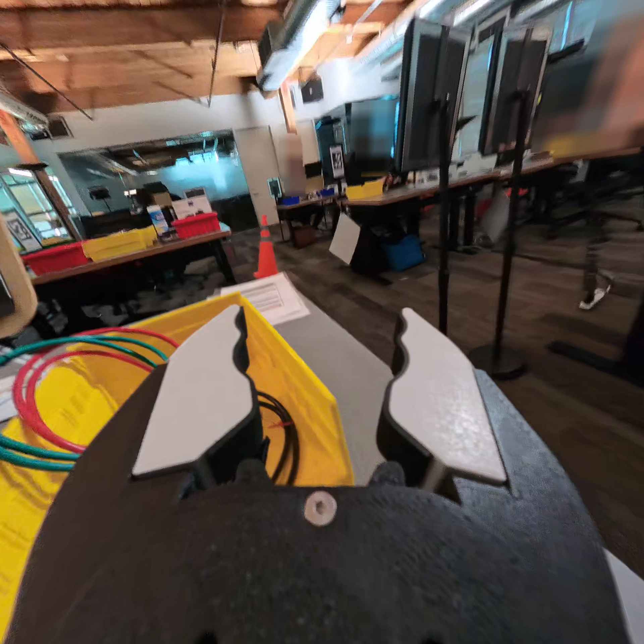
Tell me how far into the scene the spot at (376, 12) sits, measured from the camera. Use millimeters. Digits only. 4584
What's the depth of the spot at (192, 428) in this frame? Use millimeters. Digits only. 69
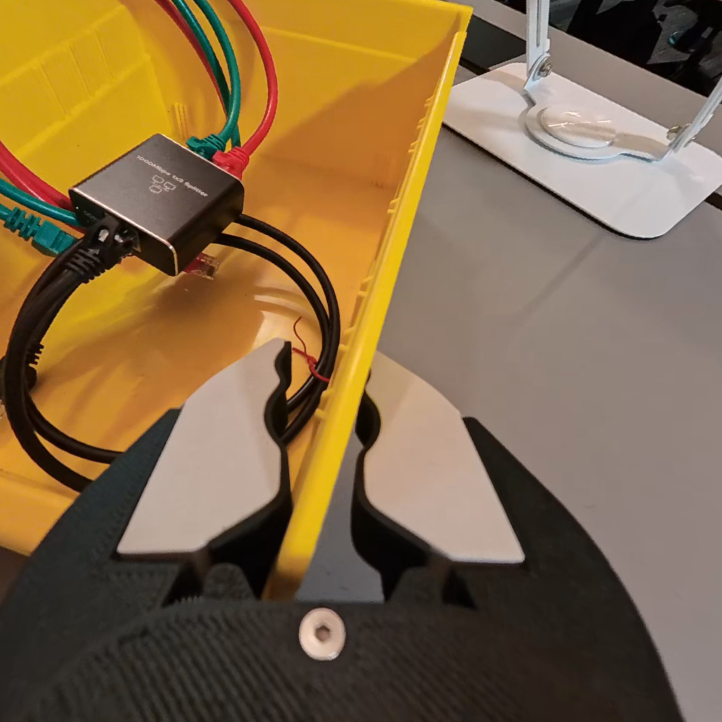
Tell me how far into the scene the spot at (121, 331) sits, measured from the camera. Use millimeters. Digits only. 194
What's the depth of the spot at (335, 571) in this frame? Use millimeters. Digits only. 156
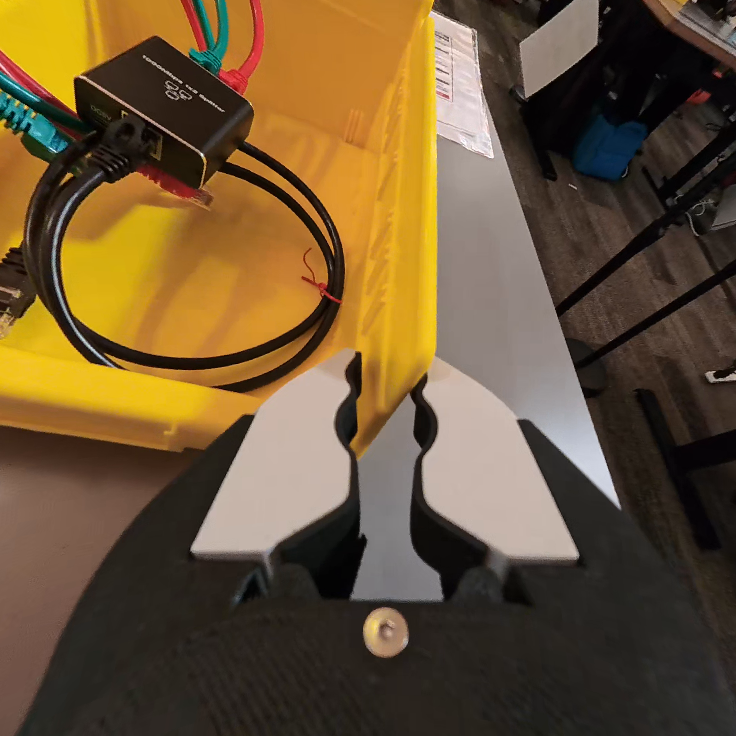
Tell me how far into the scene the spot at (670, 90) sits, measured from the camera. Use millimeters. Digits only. 2016
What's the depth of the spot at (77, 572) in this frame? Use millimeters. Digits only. 138
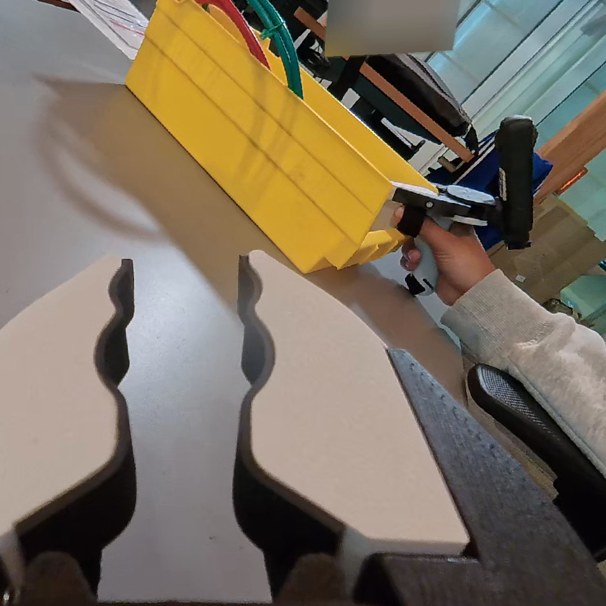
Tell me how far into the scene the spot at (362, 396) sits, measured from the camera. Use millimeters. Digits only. 88
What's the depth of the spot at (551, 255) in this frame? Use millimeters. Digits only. 4609
